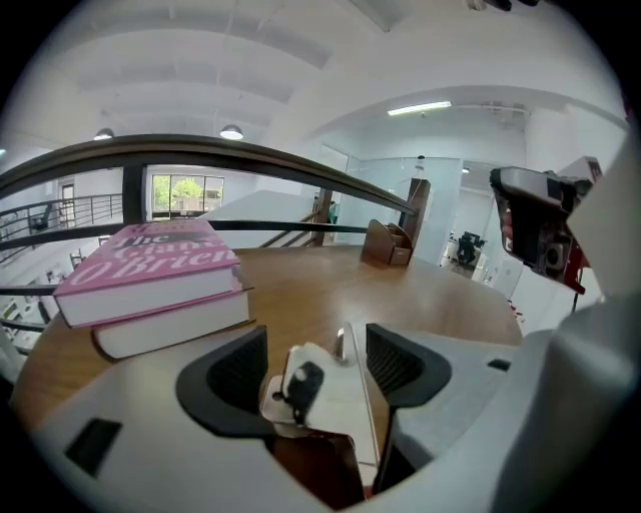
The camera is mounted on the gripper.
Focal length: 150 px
### Point 241,153 is it farther from camera than point 310,190?
no

### Guess how far point 371,147 is from the lens.
Around 3.41 m.

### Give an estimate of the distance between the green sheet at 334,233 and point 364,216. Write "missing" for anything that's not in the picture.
missing

